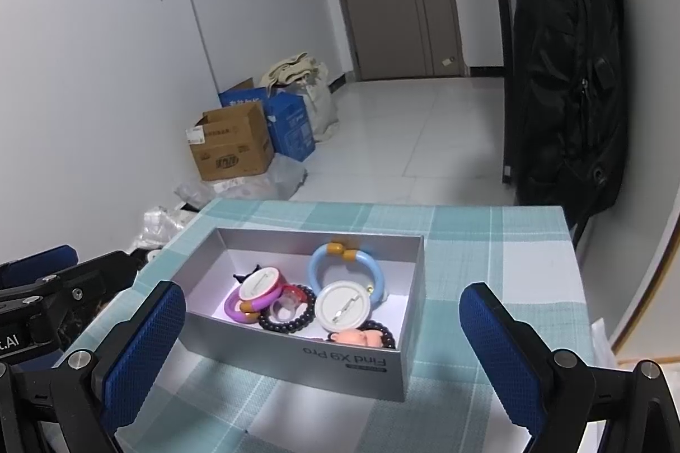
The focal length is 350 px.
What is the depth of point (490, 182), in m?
1.092
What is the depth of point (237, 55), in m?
1.491
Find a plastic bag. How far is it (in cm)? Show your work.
Location: (285, 175)
Endpoints: (191, 204), (305, 169)
Span in pixels = √((305 - 191)² + (204 - 169)²) = 119 px
Actual span ≈ 45.3 cm
Depth = focal length × actual span / span in pixels = 350 × 45.3 / 119 = 133.2 cm
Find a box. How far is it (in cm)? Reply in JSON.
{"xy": [229, 142], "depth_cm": 116.0}
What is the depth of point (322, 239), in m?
0.261
